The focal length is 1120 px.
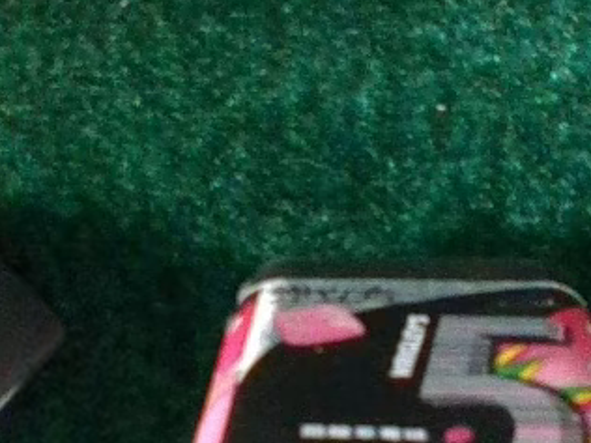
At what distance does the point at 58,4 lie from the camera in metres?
0.165

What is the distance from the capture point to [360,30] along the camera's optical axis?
0.157 metres

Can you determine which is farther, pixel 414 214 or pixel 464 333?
pixel 414 214

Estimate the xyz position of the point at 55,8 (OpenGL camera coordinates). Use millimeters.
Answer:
(-34, 30, -165)

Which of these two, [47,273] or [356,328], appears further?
[47,273]

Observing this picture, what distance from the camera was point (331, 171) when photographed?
16.3 cm

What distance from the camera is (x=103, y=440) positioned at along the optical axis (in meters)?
0.182

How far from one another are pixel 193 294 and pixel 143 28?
0.130ft

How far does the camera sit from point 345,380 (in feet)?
0.351

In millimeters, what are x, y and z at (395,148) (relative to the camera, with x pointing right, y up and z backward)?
(14, 10, -160)

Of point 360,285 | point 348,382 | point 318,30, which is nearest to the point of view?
point 348,382

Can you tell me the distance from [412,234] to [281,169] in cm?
2.1

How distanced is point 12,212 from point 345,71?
2.17 inches

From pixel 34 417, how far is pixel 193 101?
5.9cm

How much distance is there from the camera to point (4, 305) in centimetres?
16.7

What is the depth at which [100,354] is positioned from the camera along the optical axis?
0.178m

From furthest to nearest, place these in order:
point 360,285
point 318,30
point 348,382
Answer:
point 318,30 → point 360,285 → point 348,382

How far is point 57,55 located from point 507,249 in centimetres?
7.0

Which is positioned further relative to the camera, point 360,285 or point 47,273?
point 47,273

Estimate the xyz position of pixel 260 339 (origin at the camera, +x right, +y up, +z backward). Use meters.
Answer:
(-0.004, -0.012, -0.116)

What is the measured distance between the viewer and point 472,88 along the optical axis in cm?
15.6

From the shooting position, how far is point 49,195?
172mm
